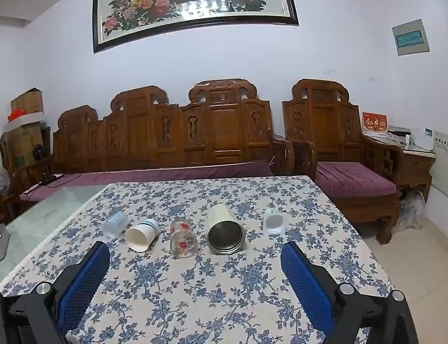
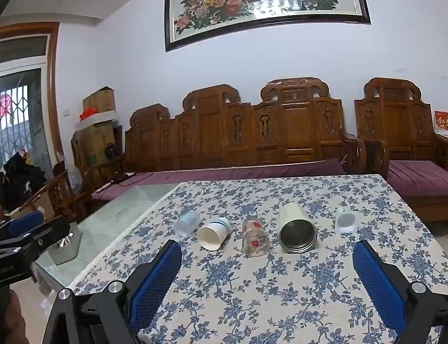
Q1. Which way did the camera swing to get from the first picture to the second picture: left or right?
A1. Left.

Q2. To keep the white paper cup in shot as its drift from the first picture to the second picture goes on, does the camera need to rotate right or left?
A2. Right.

